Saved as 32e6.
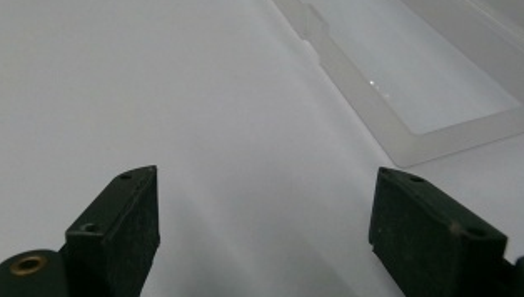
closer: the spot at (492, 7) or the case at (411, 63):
case at (411, 63)
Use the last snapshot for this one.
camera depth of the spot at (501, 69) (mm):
179
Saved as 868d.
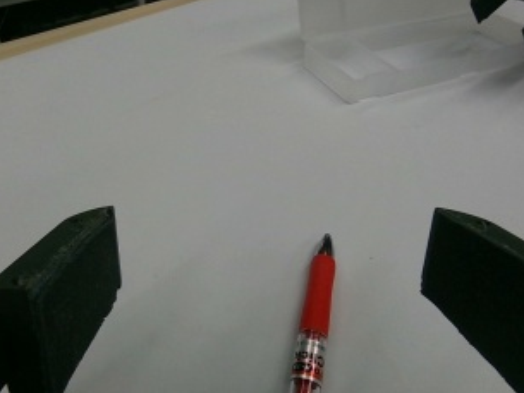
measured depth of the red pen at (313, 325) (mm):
157
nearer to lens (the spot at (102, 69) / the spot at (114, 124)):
spot at (114, 124)
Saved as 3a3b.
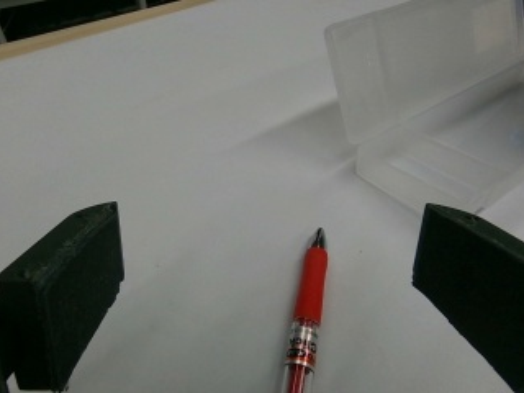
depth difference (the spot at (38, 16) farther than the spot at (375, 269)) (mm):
1328
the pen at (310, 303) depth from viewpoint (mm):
163
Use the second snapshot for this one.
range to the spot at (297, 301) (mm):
174
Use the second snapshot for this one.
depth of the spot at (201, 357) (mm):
154
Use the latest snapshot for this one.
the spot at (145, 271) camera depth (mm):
179
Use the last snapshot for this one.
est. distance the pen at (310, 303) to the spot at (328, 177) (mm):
97
